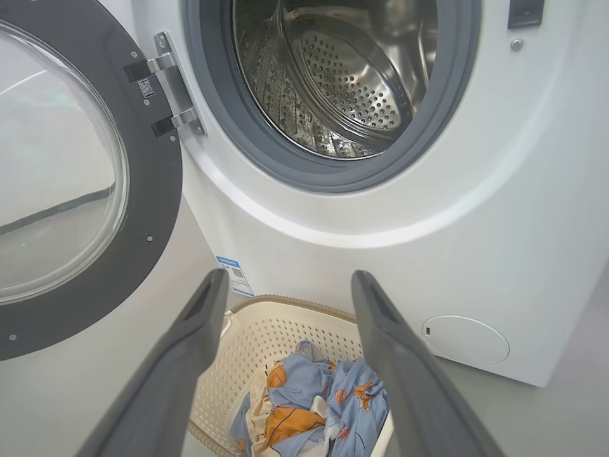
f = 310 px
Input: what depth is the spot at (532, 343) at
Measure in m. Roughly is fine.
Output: 0.39 metres.
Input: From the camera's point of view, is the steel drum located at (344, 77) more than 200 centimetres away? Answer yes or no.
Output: No.
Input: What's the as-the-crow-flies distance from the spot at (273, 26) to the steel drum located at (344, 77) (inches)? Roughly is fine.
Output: 7 inches.
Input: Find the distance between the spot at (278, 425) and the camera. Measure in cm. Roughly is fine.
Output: 37 centimetres.
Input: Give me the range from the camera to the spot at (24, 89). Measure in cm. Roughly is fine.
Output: 34 centimetres.
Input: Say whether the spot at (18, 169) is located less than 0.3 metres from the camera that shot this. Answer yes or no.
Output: No.
